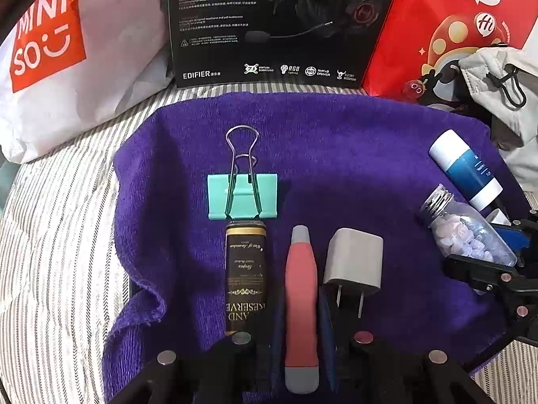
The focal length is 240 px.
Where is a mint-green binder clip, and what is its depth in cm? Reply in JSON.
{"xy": [243, 197], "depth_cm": 13.8}
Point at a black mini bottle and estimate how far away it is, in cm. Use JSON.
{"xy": [246, 275], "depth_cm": 12.1}
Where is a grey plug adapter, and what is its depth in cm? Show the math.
Pixel: (354, 259)
Edges: (325, 268), (381, 277)
Size in pixels = √((381 - 325)² + (277 - 268)²) = 57 px
True size ≈ 2.9 cm
Depth = focal length × true size / size in pixels = 240 × 2.9 / 57 = 12.2 cm
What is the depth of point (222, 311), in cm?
11.9
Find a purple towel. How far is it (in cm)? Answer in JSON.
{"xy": [344, 160], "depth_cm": 18.2}
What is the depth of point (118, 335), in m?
0.07
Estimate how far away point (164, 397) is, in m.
0.05
